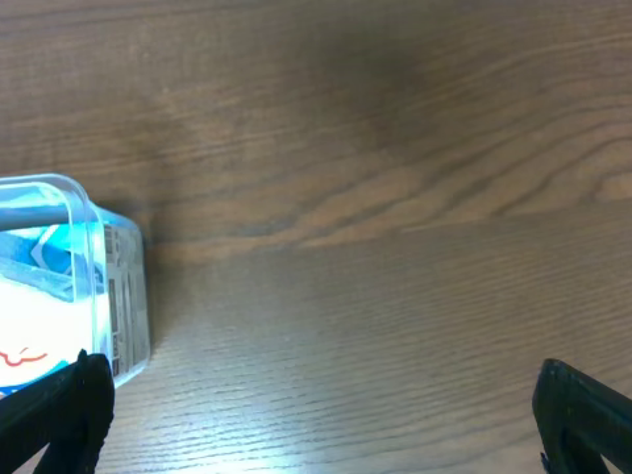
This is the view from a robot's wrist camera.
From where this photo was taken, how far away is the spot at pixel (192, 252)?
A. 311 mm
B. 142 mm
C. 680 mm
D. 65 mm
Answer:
A. 311 mm
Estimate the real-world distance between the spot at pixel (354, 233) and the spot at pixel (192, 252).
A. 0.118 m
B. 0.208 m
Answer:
A. 0.118 m
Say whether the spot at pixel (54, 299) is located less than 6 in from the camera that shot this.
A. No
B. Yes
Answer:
A. No
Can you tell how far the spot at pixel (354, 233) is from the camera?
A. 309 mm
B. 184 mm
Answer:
A. 309 mm
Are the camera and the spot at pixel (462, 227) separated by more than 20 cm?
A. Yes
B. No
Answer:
A. Yes
